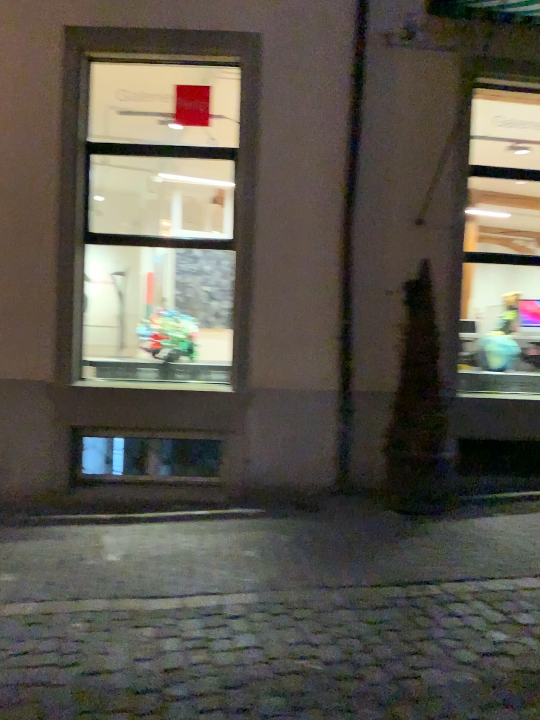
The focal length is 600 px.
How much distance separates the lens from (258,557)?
13.9 feet

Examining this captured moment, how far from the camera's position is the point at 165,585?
12.3 feet

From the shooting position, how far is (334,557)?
4.19 meters

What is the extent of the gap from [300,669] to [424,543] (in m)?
1.95

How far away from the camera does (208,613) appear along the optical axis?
336 centimetres

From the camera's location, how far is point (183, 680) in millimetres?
2643

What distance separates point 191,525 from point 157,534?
0.30 meters

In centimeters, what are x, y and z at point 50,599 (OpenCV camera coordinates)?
(-131, 148, 358)

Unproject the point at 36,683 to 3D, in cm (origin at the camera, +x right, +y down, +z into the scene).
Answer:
(-103, 147, 265)

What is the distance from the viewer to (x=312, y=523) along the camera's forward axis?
487 centimetres

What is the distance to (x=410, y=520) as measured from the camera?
4879 mm

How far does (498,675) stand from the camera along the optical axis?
8.71 ft

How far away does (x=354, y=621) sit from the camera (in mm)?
3232

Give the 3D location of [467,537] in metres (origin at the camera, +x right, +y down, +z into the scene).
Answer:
(1.48, 1.39, 4.47)
